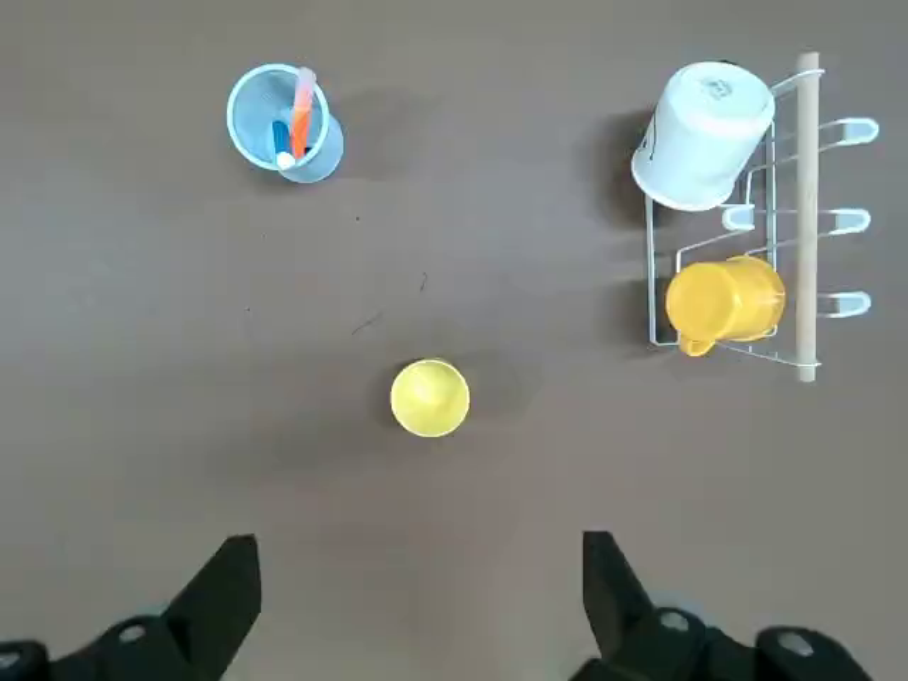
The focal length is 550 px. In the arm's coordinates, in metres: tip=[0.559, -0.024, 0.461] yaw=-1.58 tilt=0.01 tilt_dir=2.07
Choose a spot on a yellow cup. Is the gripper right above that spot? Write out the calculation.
Yellow cup: pixel (429, 397)
Spot straight below the gripper: (454, 342)
Gap right in the picture ~ -0.026 m
Gap up in the picture ~ -0.058 m
Picture right, in the arm's axes = (cos(yaw), sin(yaw)) = (cos(-1.58), sin(-1.58)) = (-0.009, -1.000)
Picture up, in the arm's axes = (-sin(yaw), cos(yaw)) = (1.000, -0.009)
Move = gap right * picture right + gap up * picture up = -0.026 * (-0.009, -1.000) + (-0.058) * (1.000, -0.009) = (-0.058, 0.027) m
New position = tip + move = (0.559, -0.024) + (-0.058, 0.027) = (0.501, 0.003) m
Distance to move = sqrt((-0.058)**2 + 0.027**2) = 0.064 m
Lined up (within 0.02 m)? 0.064 >= 0.02, so no
